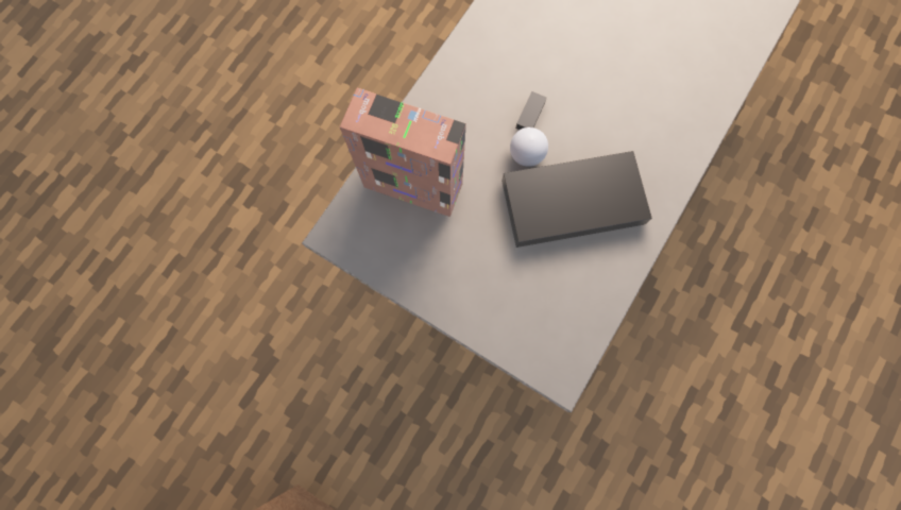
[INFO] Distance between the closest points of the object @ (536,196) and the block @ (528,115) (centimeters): 8
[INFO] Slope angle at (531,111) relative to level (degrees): 1
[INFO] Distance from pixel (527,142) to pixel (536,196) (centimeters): 10
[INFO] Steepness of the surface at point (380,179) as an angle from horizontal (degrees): 90
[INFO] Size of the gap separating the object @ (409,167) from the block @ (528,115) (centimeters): 15
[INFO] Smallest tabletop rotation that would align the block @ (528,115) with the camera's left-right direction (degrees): 65
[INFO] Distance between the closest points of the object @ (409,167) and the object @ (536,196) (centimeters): 7
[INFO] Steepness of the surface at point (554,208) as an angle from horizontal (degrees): 0
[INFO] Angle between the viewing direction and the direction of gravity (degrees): 14
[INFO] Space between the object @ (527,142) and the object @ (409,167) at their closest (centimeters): 10
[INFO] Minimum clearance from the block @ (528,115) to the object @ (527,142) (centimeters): 1
